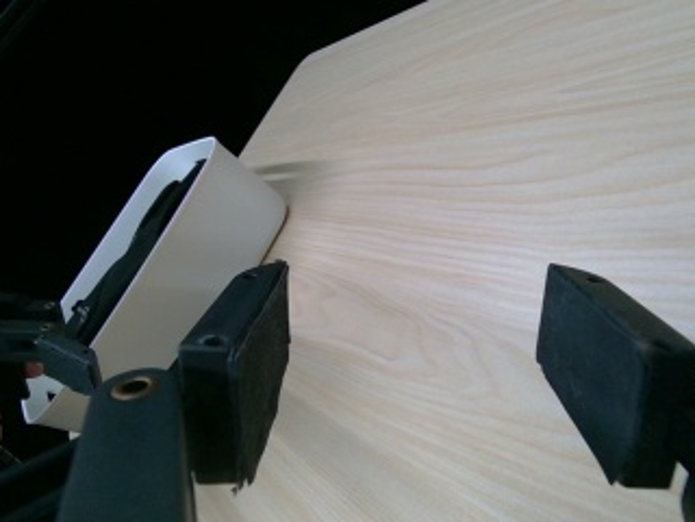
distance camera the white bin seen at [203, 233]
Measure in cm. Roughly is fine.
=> 40 centimeters
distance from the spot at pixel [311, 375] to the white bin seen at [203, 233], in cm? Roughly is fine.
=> 16 centimeters
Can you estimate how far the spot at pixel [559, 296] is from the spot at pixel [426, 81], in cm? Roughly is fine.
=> 36 centimeters
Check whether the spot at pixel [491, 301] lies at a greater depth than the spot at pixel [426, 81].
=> nope
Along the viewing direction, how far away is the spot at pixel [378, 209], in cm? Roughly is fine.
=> 36 centimeters
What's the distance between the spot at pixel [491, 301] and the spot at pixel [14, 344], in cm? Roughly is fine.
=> 25 centimeters
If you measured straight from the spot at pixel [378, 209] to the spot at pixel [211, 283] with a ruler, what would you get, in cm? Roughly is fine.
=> 16 centimeters
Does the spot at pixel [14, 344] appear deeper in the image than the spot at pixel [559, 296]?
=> yep
